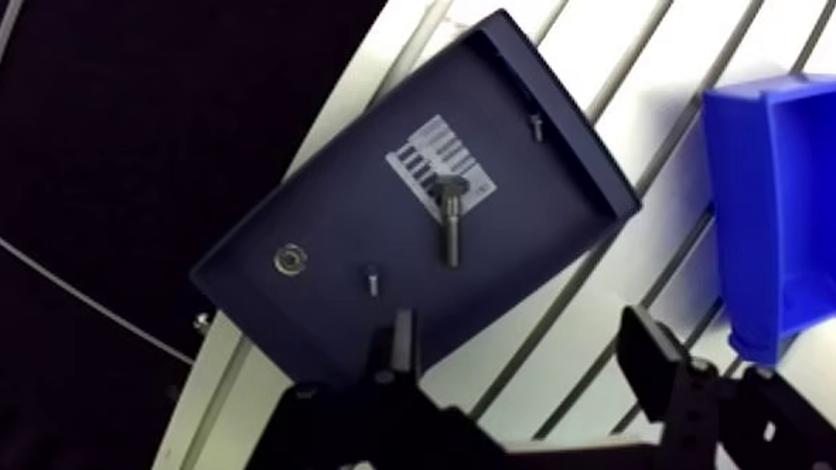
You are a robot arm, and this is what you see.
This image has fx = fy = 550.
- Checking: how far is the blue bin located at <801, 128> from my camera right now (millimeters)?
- 280 mm.
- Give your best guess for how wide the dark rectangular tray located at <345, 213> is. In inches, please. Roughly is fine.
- 5 in.
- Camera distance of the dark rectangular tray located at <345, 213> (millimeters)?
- 288 mm.
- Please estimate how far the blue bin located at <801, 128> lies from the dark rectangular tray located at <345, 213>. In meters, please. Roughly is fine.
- 0.29 m.
